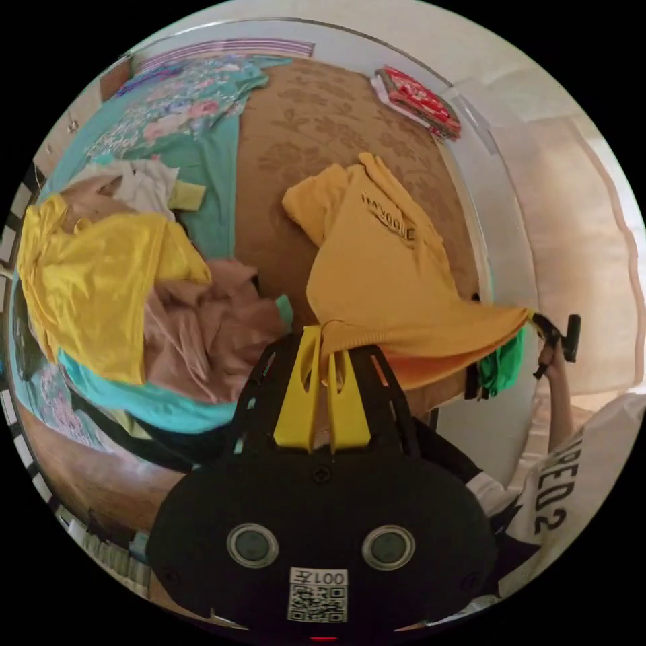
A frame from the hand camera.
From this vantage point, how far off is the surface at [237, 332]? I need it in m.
0.266 m

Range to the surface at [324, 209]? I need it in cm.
46.7 cm

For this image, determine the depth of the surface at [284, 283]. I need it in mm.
453 mm

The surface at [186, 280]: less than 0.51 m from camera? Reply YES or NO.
YES

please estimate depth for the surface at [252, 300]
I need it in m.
0.330 m

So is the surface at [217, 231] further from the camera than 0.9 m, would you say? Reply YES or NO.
NO

